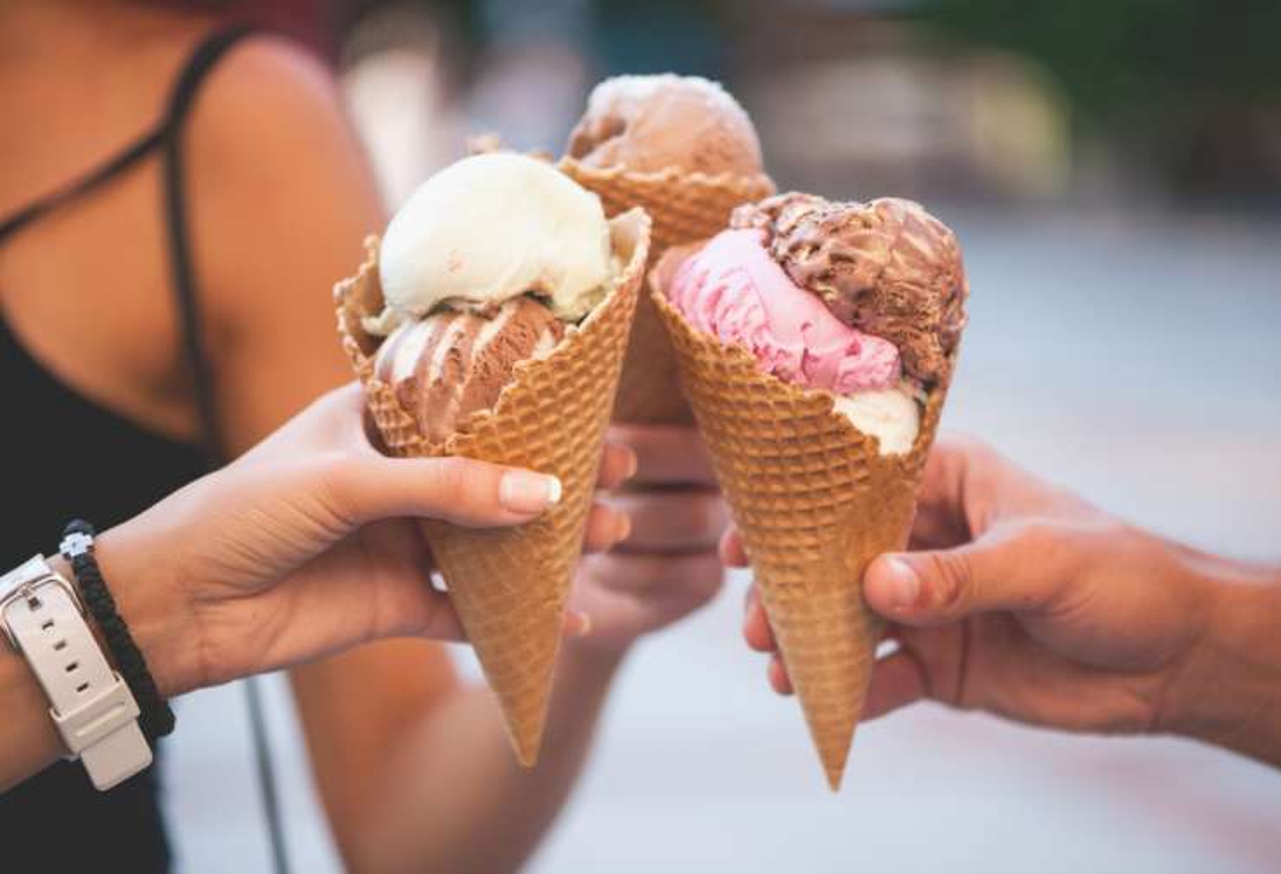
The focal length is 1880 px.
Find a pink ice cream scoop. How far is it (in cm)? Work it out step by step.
Position in the image: (778, 317)
Opposite edges: (686, 262), (888, 386)
Size in the image = √((888 - 686)² + (386 - 262)²) = 237 px
Physical size ≈ 6.5 cm
Distance = focal length · physical size / size in the image = 1880 · 6.5 / 237 = 51.6 cm
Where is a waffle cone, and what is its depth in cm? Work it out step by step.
Position in the image: (521, 438)
Opposite edges: (516, 755), (615, 220)
Size in the image = √((615 - 516)² + (755 - 220)²) = 544 px
Physical size ≈ 15.1 cm
Distance = focal length · physical size / size in the image = 1880 · 15.1 / 544 = 52.2 cm
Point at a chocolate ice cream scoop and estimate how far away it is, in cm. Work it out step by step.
Position in the image: (873, 269)
Opposite edges: (764, 199), (961, 327)
Size in the image = √((961 - 764)² + (327 - 199)²) = 235 px
Physical size ≈ 6.4 cm
Distance = focal length · physical size / size in the image = 1880 · 6.4 / 235 = 51.2 cm
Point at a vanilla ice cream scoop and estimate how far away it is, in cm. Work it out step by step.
Position in the image: (494, 241)
Opposite edges: (379, 258), (608, 225)
Size in the image = √((608 - 379)² + (258 - 225)²) = 231 px
Physical size ≈ 6.2 cm
Distance = focal length · physical size / size in the image = 1880 · 6.2 / 231 = 50.5 cm
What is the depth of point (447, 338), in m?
0.502
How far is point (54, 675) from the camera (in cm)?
48.2
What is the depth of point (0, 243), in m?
0.588
